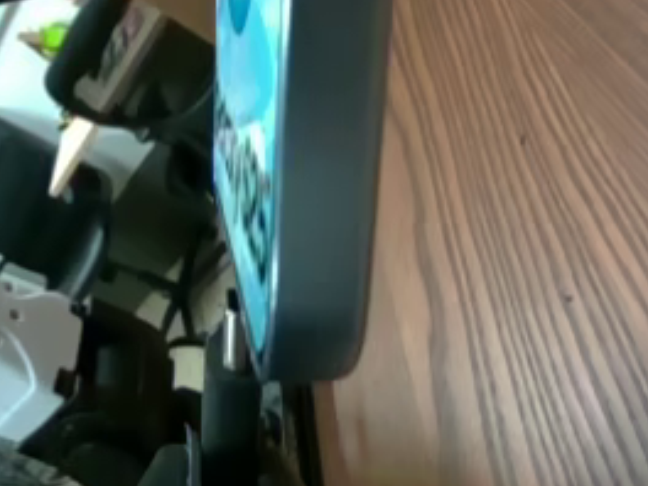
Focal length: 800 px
Judge whether the spot at pixel (612,349) lies more than 72 centimetres away from the camera. (Y/N) Answer: N.
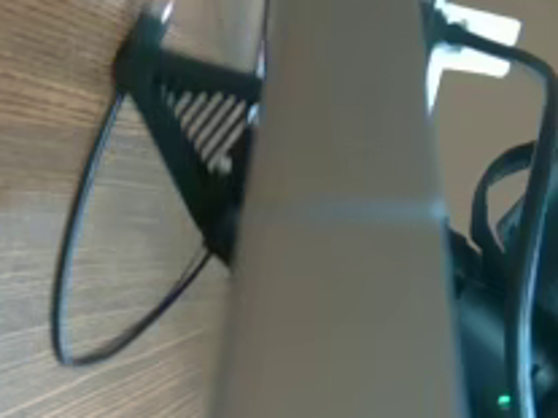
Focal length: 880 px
Judge whether the spot at pixel (171,4) lies more than 100 centimetres away from the camera. (Y/N) Answer: N.
